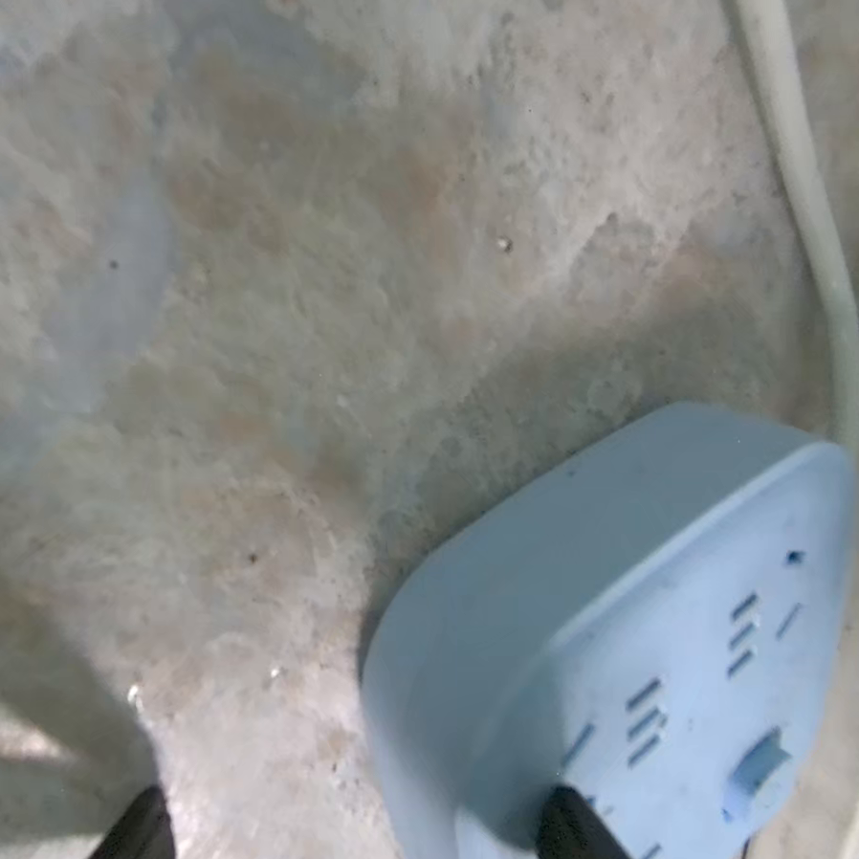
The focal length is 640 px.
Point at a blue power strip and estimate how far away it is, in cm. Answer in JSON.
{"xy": [589, 595], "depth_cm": 9.2}
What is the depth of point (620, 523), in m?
0.101
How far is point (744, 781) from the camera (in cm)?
13.2
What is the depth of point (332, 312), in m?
0.086
